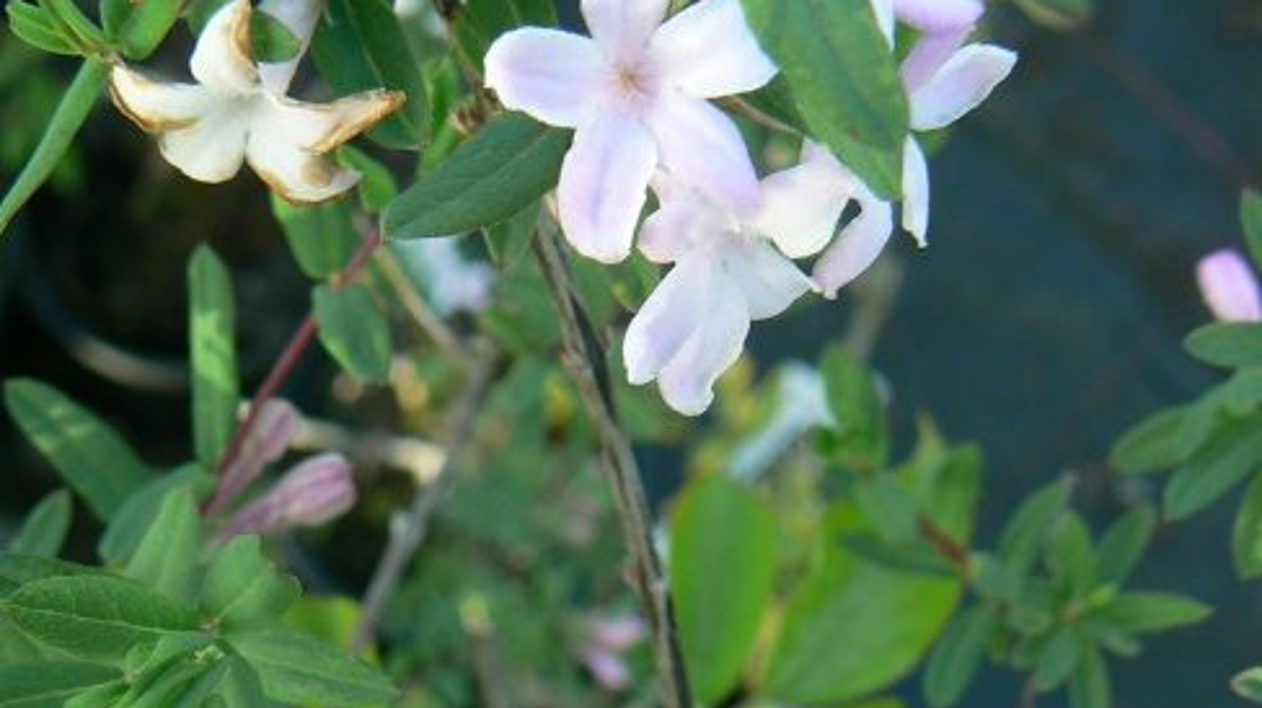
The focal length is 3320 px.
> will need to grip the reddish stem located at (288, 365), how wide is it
roughly 0.1cm
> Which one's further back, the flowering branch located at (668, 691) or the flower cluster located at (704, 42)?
the flowering branch
